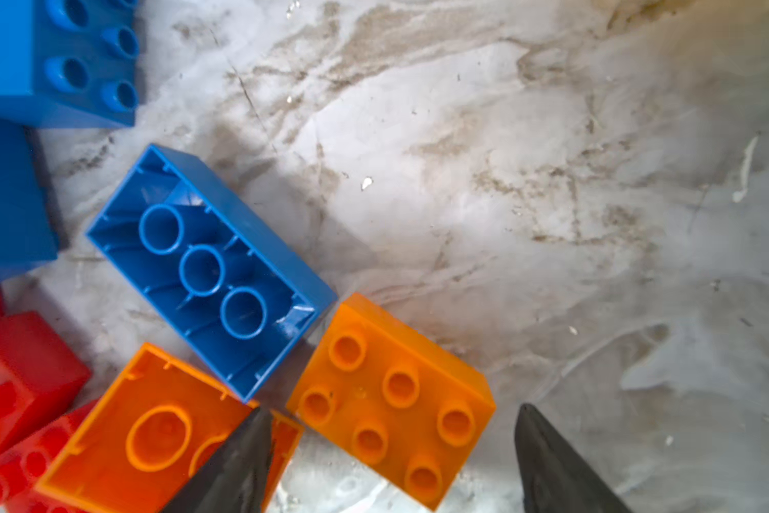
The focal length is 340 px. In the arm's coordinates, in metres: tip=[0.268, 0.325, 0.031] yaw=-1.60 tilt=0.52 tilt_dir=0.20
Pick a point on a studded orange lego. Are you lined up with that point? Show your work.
Studded orange lego: pixel (392, 401)
Going straight down, the gripper lands at: (396, 425)
Error right in the image ≈ 0.001 m
Error up in the image ≈ 0.010 m
Image right, in the arm's axes = (cos(yaw), sin(yaw)) = (cos(-1.60), sin(-1.60)) = (-0.029, -1.000)
Image up, in the arm's axes = (-sin(yaw), cos(yaw)) = (1.000, -0.029)
Move = error right × image right + error up × image up = 0.001 × (-0.029, -1.000) + 0.010 × (1.000, -0.029) = (0.010, -0.001) m
Target = tip + move = (0.268, 0.325) + (0.010, -0.001) = (0.278, 0.324) m
Distance to move = √(0.010² + (-0.001)²) = 0.010 m
Lined up (within 0.02 m)? 0.010 < 0.02, so yes
